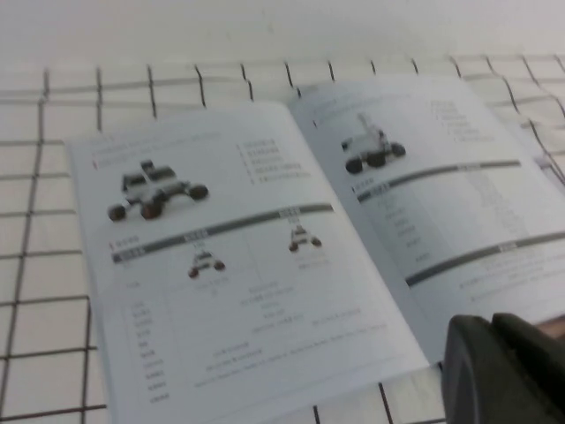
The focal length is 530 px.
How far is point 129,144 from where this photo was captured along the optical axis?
474 millimetres

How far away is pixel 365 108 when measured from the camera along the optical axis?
1.768ft

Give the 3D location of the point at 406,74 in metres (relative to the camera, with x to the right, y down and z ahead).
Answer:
(0.138, -0.156, 0.579)

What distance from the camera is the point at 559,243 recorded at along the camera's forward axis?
0.467 metres

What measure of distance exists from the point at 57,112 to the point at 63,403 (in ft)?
0.872

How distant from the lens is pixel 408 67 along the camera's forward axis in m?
0.598

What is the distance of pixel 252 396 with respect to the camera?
35.6 centimetres

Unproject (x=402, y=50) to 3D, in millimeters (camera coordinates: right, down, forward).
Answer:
(138, -189, 602)

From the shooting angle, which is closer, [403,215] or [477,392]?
[477,392]

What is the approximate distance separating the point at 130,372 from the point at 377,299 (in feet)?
0.616

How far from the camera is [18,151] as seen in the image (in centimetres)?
45.3

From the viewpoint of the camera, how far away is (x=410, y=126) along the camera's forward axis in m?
0.527

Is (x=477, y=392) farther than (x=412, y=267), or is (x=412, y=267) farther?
(x=412, y=267)

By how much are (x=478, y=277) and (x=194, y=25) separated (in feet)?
1.143

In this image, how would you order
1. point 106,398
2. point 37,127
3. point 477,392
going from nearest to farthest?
point 477,392 → point 106,398 → point 37,127

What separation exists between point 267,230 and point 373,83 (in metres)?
0.229

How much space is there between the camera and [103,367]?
35.5 cm

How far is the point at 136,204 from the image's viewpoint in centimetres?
43.6

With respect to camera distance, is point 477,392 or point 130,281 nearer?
point 477,392

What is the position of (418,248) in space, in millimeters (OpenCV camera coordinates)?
(116, 24, 442)

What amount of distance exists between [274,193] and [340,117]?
0.127 m

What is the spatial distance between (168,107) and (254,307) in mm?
226

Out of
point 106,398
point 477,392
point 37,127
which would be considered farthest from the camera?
point 37,127
